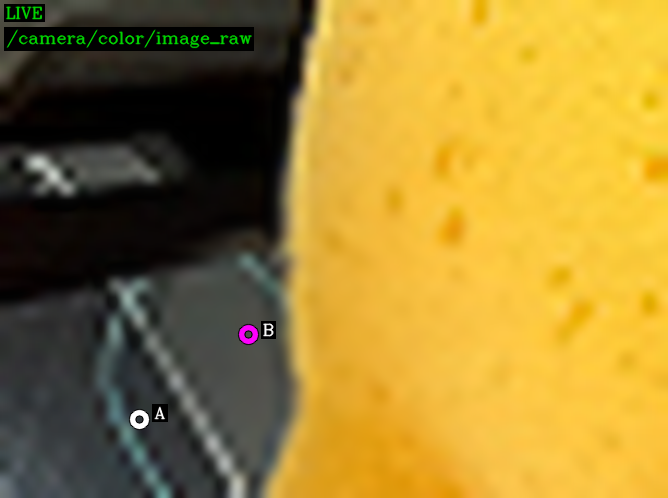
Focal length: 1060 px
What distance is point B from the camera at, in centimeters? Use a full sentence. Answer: Judging by eye, point B is 56.2 cm from the camera.
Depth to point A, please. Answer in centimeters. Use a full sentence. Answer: In this image, the depth of point A is roughly 104.3 cm.
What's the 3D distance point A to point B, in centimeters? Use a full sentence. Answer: From point A to point B it is 51.3 cm.
